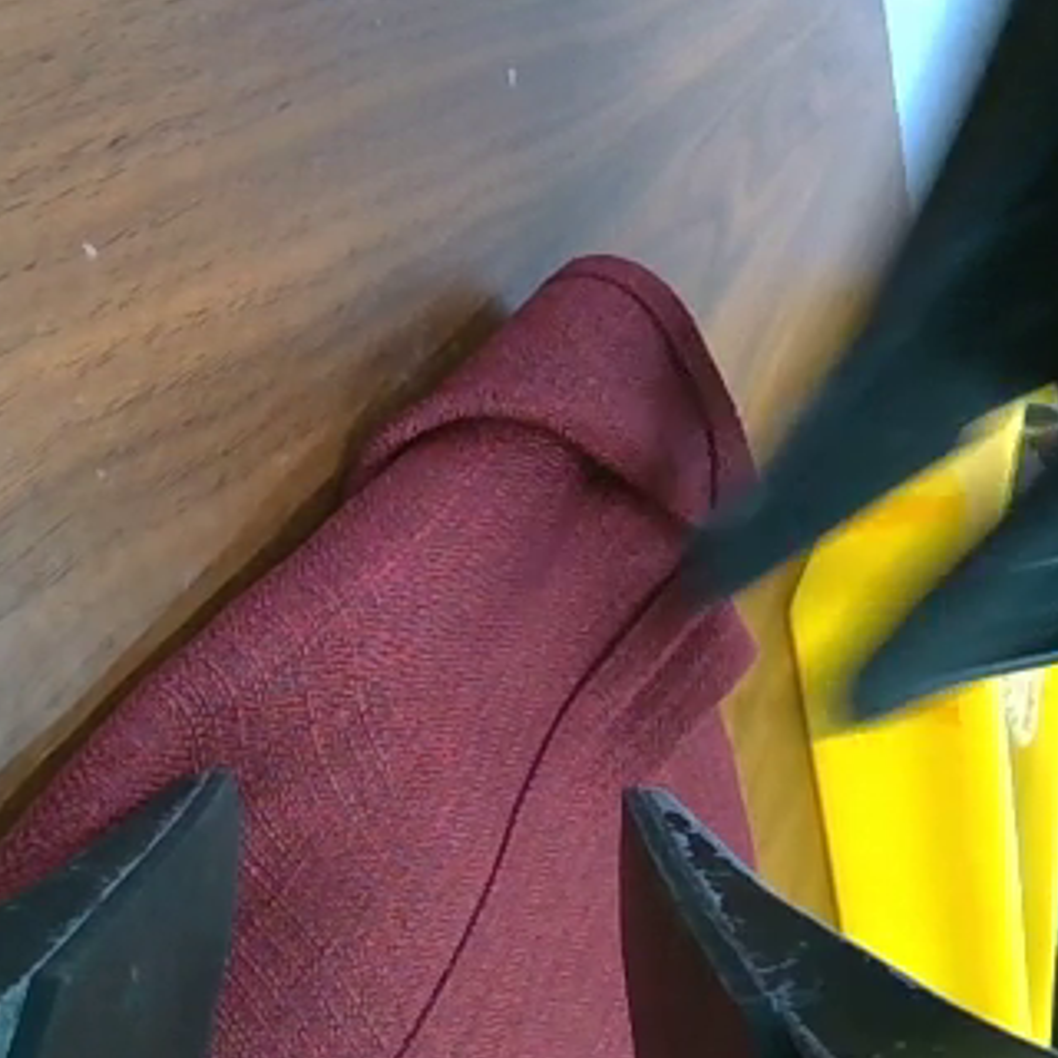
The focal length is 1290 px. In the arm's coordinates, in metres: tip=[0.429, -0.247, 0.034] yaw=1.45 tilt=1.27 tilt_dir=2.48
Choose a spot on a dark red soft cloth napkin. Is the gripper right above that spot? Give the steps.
Dark red soft cloth napkin: at (438, 695)
Where the gripper would land: (258, 806)
Offset right in the picture ≈ 0.039 m
Offset up in the picture ≈ 0.015 m
Picture right, in the arm's axes = (cos(yaw), sin(yaw)) = (cos(1.45), sin(1.45)) = (0.121, 0.993)
Picture up, in the arm's axes = (-sin(yaw), cos(yaw)) = (-0.993, 0.121)
Move = offset right · picture right + offset up · picture up = 0.039 · (0.121, 0.993) + 0.015 · (-0.993, 0.121) = (-0.010, 0.041) m
Target = tip + move = (0.429, -0.247) + (-0.010, 0.041) = (0.419, -0.206) m
Distance to move = √((-0.010)² + 0.041²) = 0.042 m
Lined up (within 0.02 m)? 0.042 ≥ 0.02, so no
